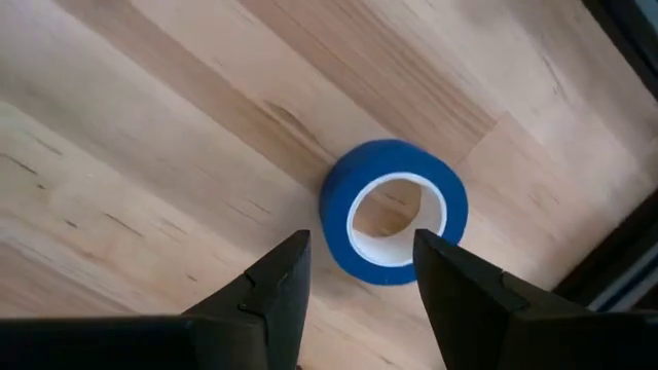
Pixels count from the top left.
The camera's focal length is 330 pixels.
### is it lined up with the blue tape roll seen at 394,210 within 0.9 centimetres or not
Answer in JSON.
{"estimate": false}

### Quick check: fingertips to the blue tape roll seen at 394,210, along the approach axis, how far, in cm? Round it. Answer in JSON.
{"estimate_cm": 5}

